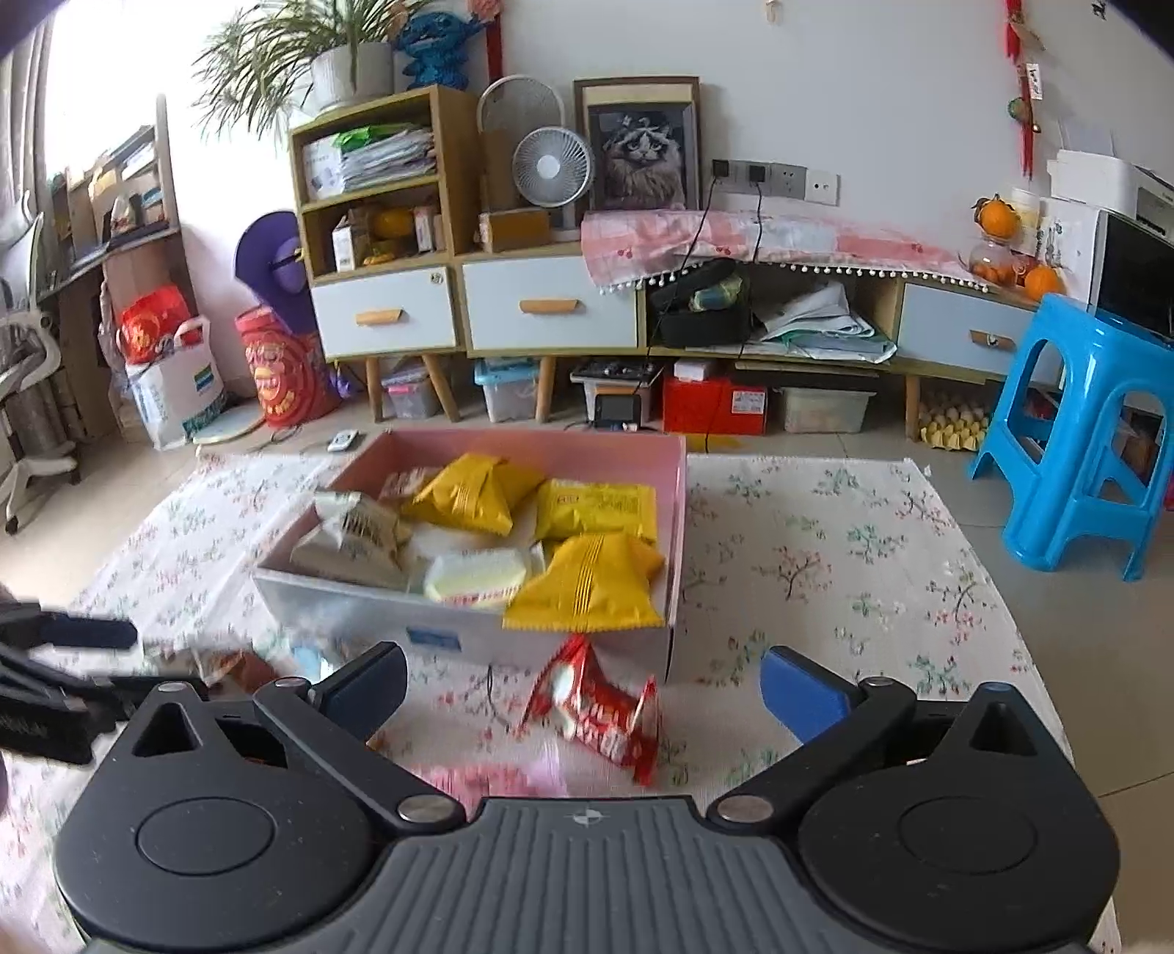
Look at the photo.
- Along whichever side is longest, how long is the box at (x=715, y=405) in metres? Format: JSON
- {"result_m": 0.223}
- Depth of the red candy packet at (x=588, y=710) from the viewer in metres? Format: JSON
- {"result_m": 0.231}
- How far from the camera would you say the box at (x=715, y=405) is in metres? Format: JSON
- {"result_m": 1.130}
